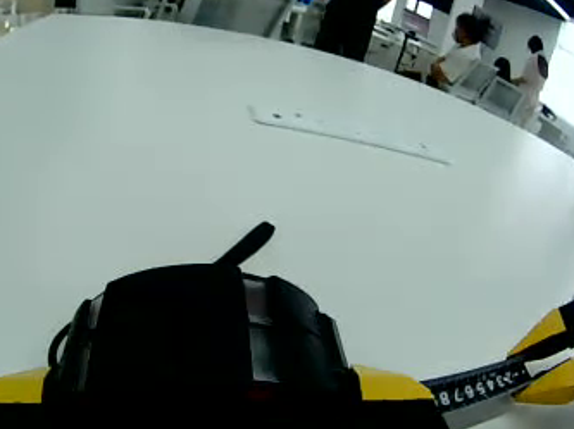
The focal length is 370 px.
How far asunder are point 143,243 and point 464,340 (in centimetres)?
21.6

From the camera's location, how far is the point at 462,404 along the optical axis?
0.169 meters

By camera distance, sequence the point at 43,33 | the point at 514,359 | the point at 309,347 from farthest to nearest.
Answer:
the point at 43,33 → the point at 514,359 → the point at 309,347

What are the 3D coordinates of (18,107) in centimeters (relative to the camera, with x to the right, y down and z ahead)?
(-25.4, -10.2, 27.0)

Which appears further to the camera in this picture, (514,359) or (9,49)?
(9,49)

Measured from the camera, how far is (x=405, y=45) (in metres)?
3.643

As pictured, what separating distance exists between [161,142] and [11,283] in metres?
0.184

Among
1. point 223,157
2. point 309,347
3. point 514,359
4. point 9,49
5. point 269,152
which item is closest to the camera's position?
point 309,347

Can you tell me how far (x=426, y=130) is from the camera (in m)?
0.589

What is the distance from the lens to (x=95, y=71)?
0.387 meters

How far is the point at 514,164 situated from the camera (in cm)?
64.9

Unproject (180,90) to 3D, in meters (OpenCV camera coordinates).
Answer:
(-0.123, -0.147, 0.400)

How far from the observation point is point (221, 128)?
0.348m

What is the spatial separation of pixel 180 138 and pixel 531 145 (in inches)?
43.24

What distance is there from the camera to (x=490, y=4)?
5.234 m

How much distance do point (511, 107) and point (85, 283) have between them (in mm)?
4359

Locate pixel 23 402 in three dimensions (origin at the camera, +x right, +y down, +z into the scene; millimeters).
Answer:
(-62, 49, 64)

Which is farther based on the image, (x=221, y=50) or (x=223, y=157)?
(x=221, y=50)

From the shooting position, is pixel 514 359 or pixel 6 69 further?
pixel 6 69

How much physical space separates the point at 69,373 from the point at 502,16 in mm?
7273

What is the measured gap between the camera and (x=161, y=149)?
0.286 metres

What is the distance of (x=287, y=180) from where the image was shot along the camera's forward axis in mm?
306

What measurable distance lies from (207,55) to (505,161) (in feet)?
1.980
